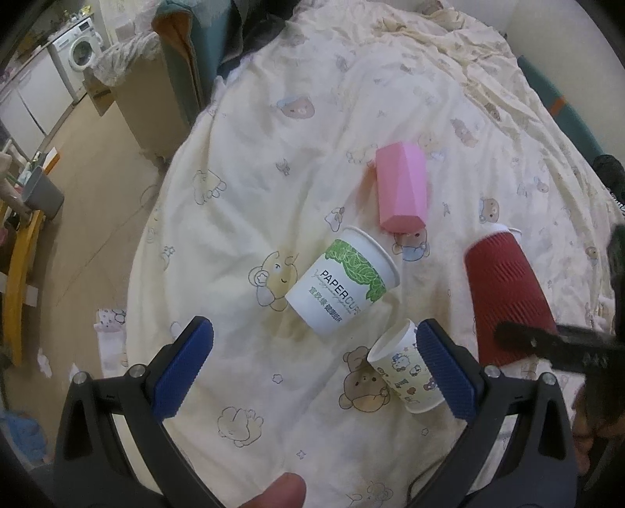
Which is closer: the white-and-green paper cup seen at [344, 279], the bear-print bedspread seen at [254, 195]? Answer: The white-and-green paper cup.
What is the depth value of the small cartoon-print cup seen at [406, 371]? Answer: 16.9 centimeters.
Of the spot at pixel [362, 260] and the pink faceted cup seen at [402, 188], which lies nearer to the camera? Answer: The spot at pixel [362, 260].
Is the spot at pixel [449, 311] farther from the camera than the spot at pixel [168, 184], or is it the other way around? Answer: The spot at pixel [449, 311].
